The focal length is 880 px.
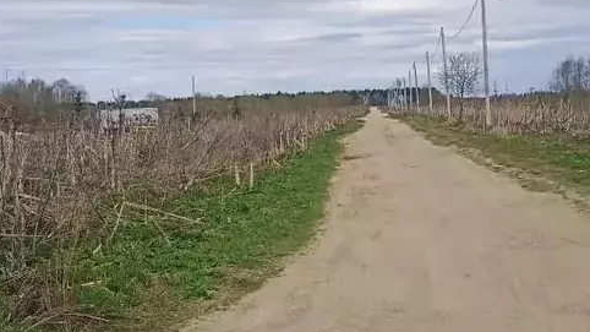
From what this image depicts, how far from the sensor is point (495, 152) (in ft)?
91.7

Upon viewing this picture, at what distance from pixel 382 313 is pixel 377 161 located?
790 inches

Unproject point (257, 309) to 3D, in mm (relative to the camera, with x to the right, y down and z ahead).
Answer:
(-362, 1393, 8741)

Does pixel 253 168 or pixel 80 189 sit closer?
pixel 80 189

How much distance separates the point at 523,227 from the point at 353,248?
2.65 metres

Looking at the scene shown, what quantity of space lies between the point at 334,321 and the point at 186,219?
5.86m

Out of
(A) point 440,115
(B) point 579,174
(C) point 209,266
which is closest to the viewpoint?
(C) point 209,266

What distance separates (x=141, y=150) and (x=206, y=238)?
448 centimetres

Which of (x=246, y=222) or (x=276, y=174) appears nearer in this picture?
(x=246, y=222)

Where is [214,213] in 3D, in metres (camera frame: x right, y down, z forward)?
(-1.34, 0.79, 14.89)

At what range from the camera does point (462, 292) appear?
8905 mm

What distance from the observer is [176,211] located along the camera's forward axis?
14600 mm

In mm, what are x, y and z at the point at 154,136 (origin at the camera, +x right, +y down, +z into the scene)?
(-2783, -590, 17629)

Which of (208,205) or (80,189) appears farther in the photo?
(208,205)

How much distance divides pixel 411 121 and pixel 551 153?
50.6m

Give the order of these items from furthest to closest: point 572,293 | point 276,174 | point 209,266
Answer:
point 276,174, point 209,266, point 572,293

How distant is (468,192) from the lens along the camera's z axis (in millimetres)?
17416

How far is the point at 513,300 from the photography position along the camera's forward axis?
8395 mm

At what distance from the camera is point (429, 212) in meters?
15.1

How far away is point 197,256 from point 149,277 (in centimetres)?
137

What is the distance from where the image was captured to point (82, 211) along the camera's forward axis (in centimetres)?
1146

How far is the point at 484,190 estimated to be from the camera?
17.7m

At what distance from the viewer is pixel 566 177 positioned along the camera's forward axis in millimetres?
18815
